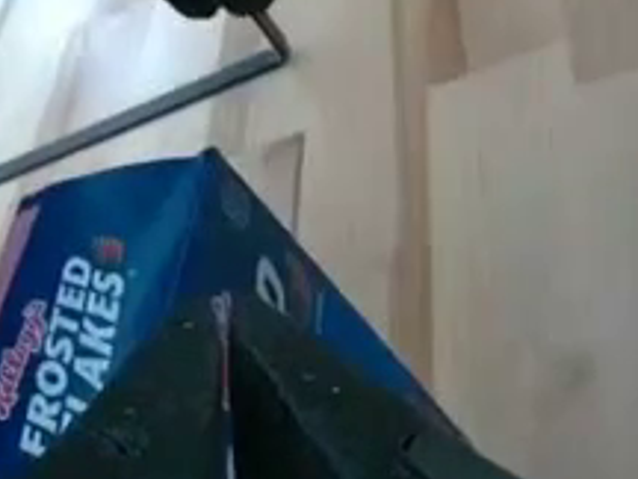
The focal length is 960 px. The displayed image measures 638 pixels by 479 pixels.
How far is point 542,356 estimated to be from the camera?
0.790ft

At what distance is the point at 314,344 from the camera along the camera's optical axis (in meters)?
0.094

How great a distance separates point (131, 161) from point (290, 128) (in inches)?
2.98

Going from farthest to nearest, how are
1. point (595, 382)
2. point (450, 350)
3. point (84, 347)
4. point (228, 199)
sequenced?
point (450, 350) > point (595, 382) > point (228, 199) > point (84, 347)

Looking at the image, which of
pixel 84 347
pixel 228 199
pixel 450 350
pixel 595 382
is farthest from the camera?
pixel 450 350

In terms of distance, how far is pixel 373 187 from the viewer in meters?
0.299

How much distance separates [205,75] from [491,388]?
0.624 feet

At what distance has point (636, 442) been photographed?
0.717ft

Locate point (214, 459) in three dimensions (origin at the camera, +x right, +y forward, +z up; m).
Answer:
(-0.008, 0.072, -0.016)

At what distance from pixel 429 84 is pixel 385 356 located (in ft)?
0.496

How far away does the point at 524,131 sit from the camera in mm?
283

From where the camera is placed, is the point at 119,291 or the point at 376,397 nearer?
the point at 376,397

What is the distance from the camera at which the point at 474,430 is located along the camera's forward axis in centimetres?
23.8

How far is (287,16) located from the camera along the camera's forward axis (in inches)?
14.84

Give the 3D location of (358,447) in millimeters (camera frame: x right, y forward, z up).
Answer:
(2, 73, -15)

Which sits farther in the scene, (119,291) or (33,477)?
(119,291)

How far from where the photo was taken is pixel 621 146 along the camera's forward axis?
26.4cm

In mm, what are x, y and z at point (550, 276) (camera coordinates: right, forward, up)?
(55, 252, -9)

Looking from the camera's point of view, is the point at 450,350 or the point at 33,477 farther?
the point at 450,350

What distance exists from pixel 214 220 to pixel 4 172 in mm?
304

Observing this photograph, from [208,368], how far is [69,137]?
0.339 meters

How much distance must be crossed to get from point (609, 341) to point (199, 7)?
0.498ft

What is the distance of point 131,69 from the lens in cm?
41.4
